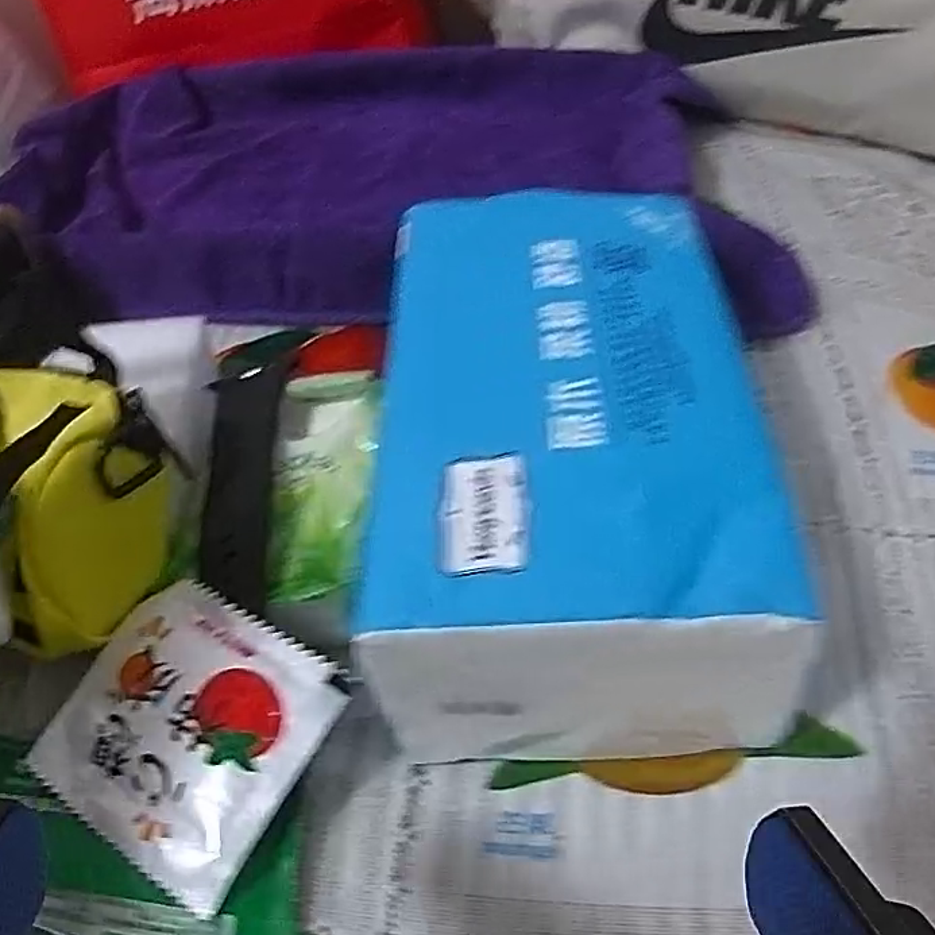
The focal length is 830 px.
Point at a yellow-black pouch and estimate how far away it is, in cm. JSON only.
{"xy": [66, 448], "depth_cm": 18.7}
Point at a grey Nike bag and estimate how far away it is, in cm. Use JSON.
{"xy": [884, 3], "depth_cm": 29.0}
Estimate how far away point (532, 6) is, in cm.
36.8
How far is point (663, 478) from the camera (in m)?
0.15
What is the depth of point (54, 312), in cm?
32.1
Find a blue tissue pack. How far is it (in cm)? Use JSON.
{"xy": [583, 557], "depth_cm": 14.7}
